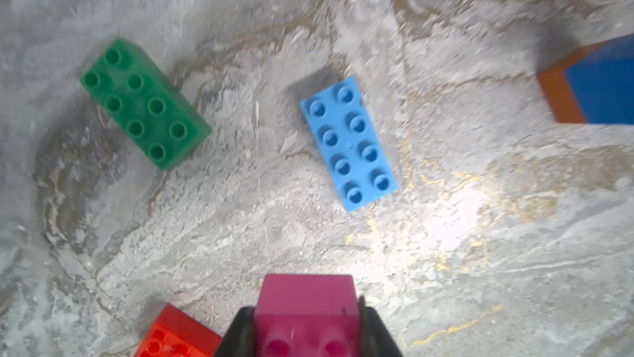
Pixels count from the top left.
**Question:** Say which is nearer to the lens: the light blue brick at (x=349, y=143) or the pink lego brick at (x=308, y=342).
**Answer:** pink lego brick

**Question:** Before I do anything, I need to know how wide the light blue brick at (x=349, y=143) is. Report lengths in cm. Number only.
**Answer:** 3.1

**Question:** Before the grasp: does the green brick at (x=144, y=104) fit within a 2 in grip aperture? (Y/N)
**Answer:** Y

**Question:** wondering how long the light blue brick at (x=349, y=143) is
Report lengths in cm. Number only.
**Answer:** 6.3

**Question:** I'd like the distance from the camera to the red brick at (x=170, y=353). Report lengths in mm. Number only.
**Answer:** 172

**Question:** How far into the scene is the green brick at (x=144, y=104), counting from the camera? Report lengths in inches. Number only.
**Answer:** 6.2

